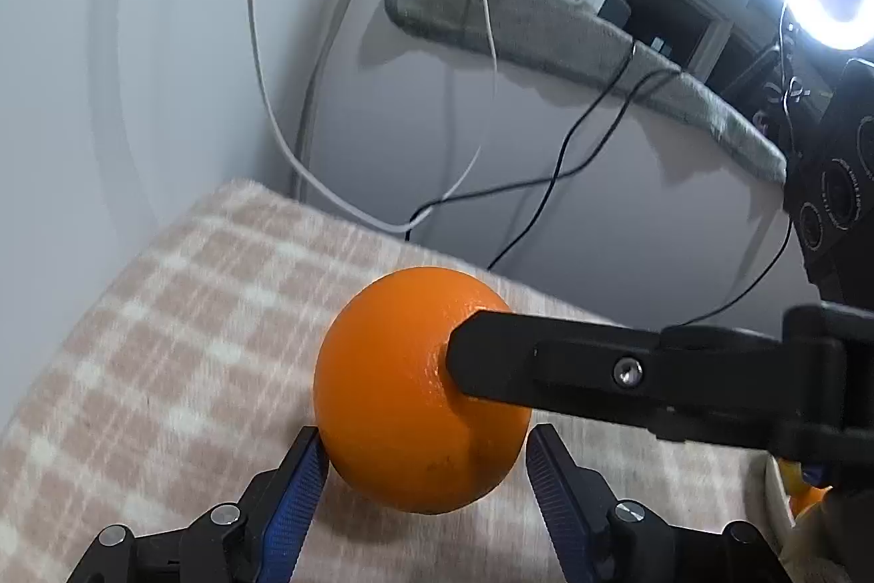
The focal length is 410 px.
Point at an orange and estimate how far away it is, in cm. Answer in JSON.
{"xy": [416, 445], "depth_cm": 9.5}
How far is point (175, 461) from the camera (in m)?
0.12
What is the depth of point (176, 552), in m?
0.06
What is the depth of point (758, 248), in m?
0.37
